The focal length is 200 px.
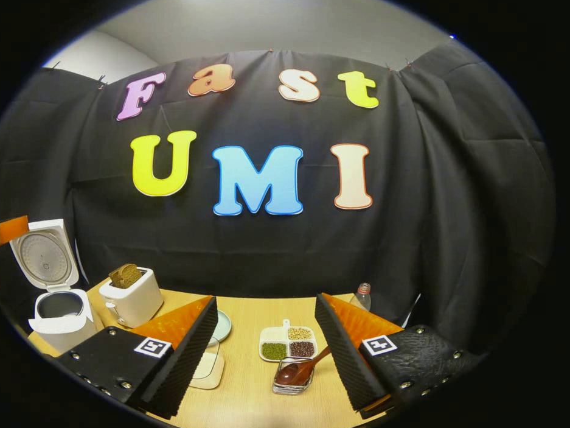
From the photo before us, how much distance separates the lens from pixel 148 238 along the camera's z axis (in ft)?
2.29

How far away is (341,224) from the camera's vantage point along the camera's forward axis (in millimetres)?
771

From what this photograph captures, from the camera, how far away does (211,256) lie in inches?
29.62

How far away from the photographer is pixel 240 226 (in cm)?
75.4

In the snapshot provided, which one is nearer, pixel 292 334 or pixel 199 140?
pixel 292 334

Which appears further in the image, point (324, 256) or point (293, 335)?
point (324, 256)

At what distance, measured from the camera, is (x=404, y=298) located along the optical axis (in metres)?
0.70

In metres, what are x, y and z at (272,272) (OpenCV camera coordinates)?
(-0.047, 0.273, 0.777)

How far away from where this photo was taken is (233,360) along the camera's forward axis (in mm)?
355

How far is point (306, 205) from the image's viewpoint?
0.76 metres

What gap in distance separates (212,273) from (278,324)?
38.7cm

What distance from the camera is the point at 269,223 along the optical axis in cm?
76.1

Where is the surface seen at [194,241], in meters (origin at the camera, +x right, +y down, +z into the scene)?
(-0.367, 0.128, 0.738)

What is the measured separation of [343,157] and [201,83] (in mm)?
752

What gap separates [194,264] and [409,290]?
38.35 inches

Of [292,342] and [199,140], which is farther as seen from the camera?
[199,140]

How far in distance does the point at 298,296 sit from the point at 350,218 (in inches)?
17.15

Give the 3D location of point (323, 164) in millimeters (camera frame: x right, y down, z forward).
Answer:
(156, -221, 753)

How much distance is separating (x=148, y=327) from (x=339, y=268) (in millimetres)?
797

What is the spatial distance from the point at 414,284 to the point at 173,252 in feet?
3.57

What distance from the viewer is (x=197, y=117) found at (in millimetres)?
677
